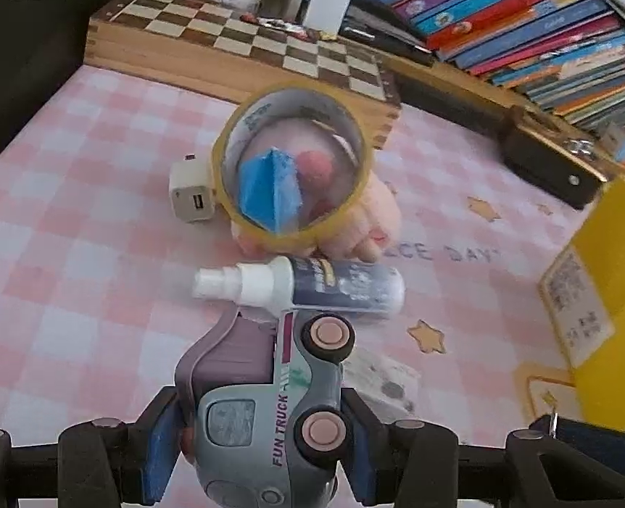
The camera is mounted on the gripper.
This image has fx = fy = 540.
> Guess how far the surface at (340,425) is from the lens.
11.7 cm
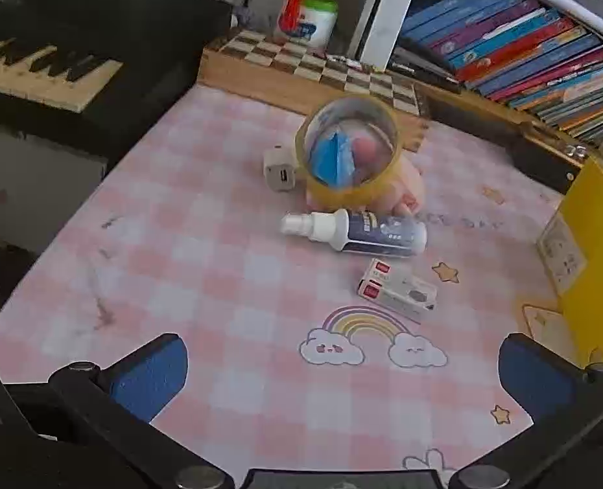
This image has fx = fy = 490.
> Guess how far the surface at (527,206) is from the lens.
55.5 cm
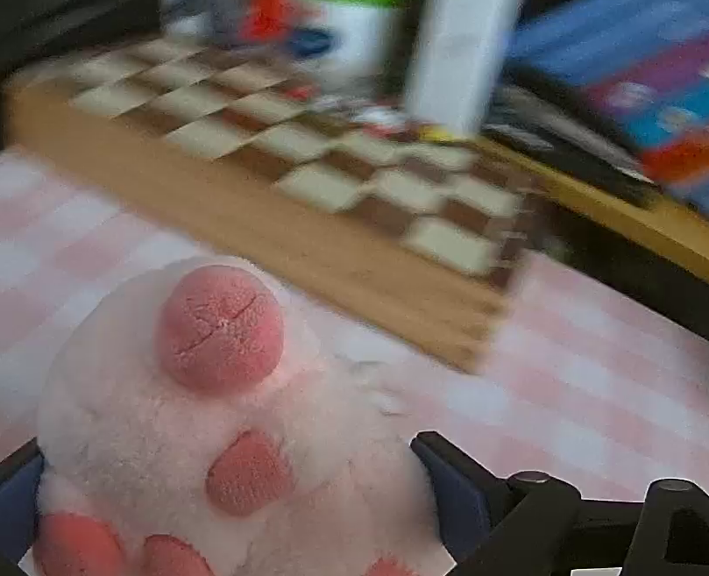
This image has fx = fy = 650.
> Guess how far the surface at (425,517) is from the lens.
10.6 cm
